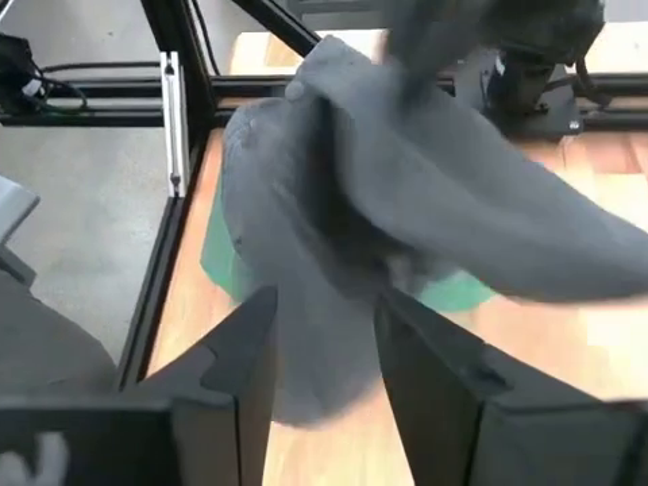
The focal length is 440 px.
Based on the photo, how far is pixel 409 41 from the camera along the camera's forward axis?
14.1 centimetres

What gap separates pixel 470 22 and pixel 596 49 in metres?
0.558

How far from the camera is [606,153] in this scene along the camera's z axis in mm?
498

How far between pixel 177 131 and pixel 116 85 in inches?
7.53

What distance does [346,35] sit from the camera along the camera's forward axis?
2.028 ft

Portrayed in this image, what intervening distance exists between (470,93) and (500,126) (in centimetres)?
5.2

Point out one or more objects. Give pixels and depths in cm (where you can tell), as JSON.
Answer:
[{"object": "gray hat", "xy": [420, 231]}, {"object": "green tray", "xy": [218, 257], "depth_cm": 36.9}]

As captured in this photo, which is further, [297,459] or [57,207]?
[57,207]

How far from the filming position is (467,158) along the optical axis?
0.470 ft

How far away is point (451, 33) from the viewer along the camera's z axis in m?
0.137

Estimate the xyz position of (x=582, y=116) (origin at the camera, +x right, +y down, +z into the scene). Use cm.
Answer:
(28.3, -13.9, 50.7)

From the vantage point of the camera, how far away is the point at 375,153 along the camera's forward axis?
146mm

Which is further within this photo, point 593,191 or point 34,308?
point 34,308

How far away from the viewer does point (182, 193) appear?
1.560 feet

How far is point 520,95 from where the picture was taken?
0.479 meters

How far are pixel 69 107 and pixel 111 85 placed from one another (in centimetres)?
6.2

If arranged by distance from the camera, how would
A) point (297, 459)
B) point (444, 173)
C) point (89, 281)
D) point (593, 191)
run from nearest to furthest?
point (444, 173) → point (297, 459) → point (593, 191) → point (89, 281)

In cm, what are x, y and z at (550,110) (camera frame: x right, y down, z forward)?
(24.4, -14.5, 49.8)
